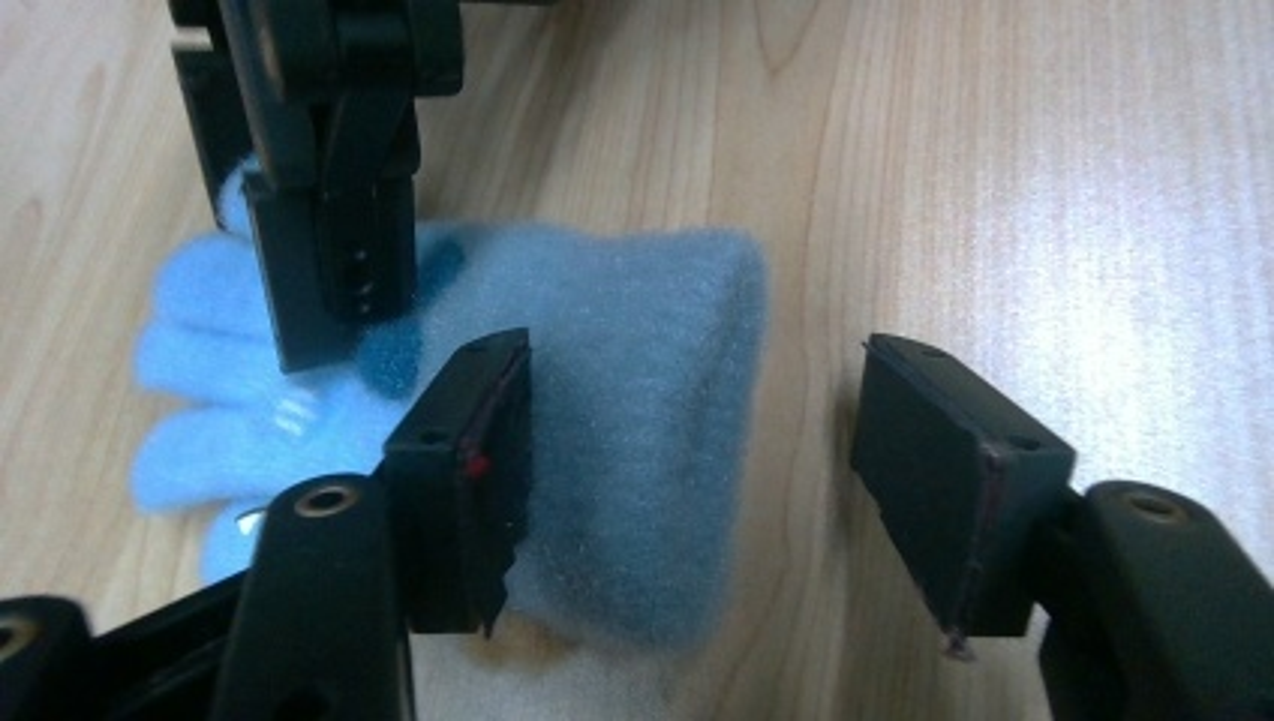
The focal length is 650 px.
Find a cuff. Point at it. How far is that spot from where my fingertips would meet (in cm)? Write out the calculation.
Where the fingertips would meet: at (692, 404), depth ≈ 11.4 cm
Cuff: at (647, 407), depth ≈ 8.7 cm
Forward = object depth - fingertip depth = 8.7 - 11.4 = -2.7 cm
Right of the fingertips ≈ -0.8 cm
Down from the fingertips ≈ -0.1 cm
Straight-line distance = √(forward² + right² + down²) = √((-2.7)² + (-0.8)² + (-0.1)²) = 2.8 cm
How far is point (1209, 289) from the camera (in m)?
0.10
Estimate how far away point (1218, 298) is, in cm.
10.1
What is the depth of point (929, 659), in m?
0.10
